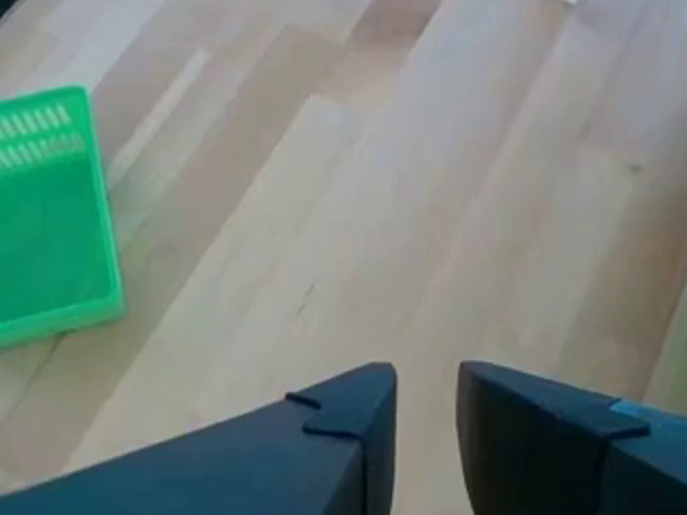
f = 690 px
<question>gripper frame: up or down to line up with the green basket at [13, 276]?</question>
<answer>It's down in the gripper's frame.</answer>
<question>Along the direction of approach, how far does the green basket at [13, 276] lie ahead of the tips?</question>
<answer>Roughly 31.3 cm ahead of the tips.</answer>
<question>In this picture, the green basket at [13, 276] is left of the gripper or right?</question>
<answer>That's left.</answer>
